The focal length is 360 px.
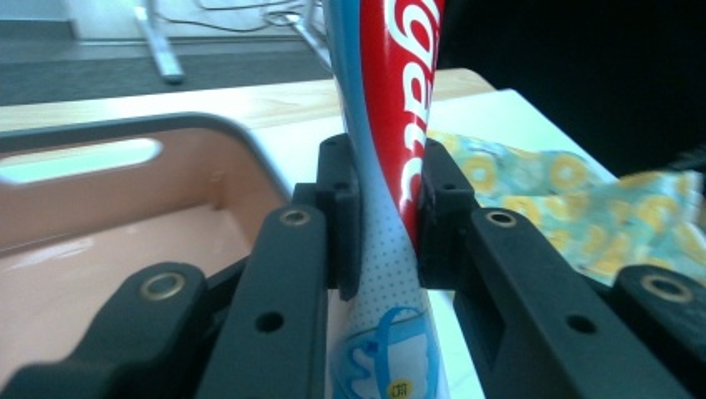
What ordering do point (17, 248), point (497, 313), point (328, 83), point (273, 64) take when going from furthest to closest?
point (273, 64), point (328, 83), point (17, 248), point (497, 313)

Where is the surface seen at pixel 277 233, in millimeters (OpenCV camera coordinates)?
(-16, 7, 74)

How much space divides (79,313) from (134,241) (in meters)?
0.06

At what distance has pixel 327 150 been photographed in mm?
103

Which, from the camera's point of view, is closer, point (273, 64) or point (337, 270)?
point (337, 270)

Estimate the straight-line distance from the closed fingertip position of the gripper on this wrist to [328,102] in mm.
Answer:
397

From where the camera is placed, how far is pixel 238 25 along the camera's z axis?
1.72 metres

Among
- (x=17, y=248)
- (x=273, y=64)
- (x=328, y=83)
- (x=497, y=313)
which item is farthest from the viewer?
(x=273, y=64)

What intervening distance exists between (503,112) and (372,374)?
1.991 feet

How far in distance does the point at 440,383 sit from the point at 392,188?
5.3 centimetres

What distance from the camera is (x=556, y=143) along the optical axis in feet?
1.95

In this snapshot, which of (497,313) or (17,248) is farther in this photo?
(17,248)

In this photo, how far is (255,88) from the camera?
1.457ft

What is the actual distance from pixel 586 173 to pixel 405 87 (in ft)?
1.53

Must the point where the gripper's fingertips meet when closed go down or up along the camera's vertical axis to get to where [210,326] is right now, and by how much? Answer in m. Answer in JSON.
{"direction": "down", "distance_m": 0.028}

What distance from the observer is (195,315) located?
5.9cm

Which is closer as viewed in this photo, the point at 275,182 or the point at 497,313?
the point at 497,313

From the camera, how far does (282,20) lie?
189.7 centimetres

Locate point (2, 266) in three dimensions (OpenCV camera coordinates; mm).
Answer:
(-220, 42, 226)

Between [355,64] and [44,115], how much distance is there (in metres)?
0.35

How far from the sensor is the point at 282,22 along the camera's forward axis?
1887 millimetres

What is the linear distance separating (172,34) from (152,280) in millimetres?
1795

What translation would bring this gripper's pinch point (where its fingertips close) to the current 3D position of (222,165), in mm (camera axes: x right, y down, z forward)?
(-102, -21, 160)

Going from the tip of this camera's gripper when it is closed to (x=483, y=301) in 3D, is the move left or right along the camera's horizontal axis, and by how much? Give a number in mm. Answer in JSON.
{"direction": "right", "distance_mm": 22}

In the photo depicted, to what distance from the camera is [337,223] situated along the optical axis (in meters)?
0.09

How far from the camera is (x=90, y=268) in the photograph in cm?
24.2

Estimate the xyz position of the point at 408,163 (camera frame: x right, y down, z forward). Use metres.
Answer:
(0.014, -0.009, 0.092)
